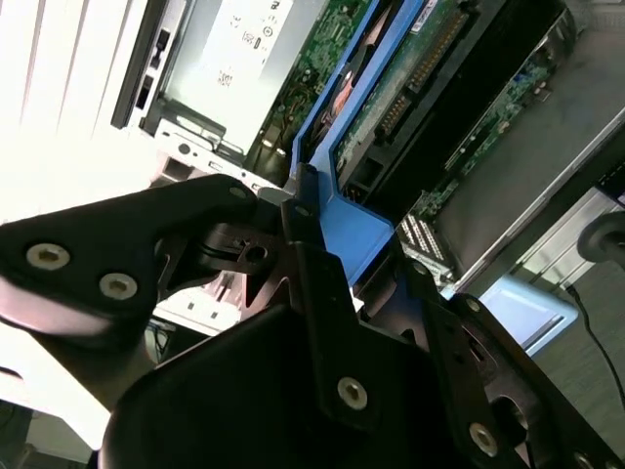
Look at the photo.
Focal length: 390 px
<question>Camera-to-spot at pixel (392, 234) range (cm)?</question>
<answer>13.2</answer>
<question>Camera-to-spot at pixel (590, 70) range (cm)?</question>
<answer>36.4</answer>
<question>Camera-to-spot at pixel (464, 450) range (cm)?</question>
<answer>6.6</answer>
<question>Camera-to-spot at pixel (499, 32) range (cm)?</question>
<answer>11.0</answer>
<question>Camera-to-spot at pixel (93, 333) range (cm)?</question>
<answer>6.5</answer>
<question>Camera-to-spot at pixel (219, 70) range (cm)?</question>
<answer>28.2</answer>
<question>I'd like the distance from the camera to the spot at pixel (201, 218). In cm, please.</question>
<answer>9.5</answer>
